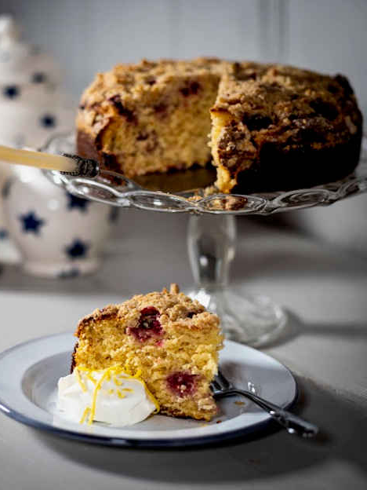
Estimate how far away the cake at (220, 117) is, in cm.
83.9
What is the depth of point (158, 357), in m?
0.697
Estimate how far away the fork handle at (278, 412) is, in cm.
65.1
